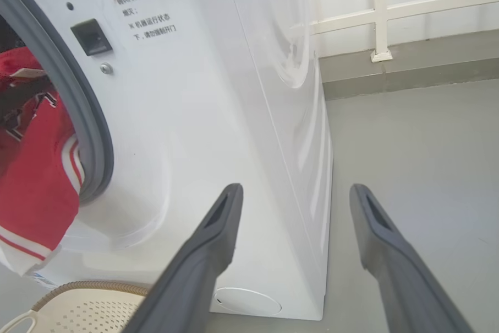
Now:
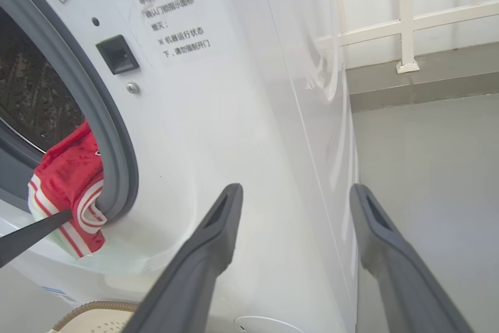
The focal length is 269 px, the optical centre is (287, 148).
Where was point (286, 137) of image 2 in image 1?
[250, 115]
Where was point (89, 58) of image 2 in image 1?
[63, 40]
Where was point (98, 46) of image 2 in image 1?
[73, 28]
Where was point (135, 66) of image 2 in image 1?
[108, 48]
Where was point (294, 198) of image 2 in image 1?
[258, 170]
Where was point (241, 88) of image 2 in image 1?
[206, 70]
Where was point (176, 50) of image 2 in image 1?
[146, 34]
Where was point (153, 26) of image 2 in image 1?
[124, 11]
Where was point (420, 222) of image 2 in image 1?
[386, 202]
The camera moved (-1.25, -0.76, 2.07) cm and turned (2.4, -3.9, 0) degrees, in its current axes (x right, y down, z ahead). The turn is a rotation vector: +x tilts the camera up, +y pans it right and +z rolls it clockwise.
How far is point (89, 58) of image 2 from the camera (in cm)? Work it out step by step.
Match in image 1: (63, 40)
Lens distortion: too large to triangulate
Depth by eye ~ 17.0 cm
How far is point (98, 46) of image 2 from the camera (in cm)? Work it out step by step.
Match in image 1: (73, 28)
Lens distortion: too large to triangulate
Depth by eye ~ 15.7 cm
